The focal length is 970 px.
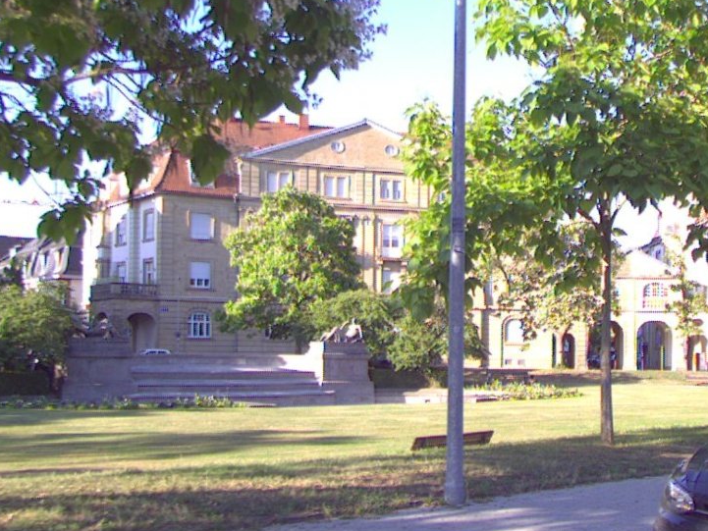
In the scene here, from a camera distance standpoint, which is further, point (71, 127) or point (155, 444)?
point (155, 444)

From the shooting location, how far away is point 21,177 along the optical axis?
7.56 meters

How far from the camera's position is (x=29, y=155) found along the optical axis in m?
7.50

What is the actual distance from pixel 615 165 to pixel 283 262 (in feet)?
182

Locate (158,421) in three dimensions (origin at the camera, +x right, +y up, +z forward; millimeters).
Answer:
(-5633, -4392, 28457)

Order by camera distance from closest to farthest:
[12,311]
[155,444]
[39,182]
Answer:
[39,182] < [155,444] < [12,311]

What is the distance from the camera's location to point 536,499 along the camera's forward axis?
330 inches

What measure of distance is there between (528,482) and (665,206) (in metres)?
3.34

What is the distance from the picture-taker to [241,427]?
27121mm

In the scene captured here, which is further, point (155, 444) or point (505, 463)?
point (155, 444)

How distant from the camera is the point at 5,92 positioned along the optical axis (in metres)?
6.80

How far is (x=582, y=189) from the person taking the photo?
498 inches

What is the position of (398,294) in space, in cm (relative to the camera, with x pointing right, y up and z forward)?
(60, -37, 1277)

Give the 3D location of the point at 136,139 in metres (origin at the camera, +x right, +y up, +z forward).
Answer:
(-1.66, 0.92, 7.70)

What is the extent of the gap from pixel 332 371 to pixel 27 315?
1825 cm

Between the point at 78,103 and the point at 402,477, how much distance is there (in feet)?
14.2

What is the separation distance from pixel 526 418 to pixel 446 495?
75.0 feet

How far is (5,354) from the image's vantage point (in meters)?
44.3

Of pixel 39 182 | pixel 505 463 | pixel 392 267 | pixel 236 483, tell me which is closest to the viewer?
pixel 39 182

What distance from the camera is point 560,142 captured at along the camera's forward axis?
1090 centimetres

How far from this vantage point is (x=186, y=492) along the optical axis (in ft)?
25.2

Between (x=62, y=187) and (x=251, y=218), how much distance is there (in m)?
62.1
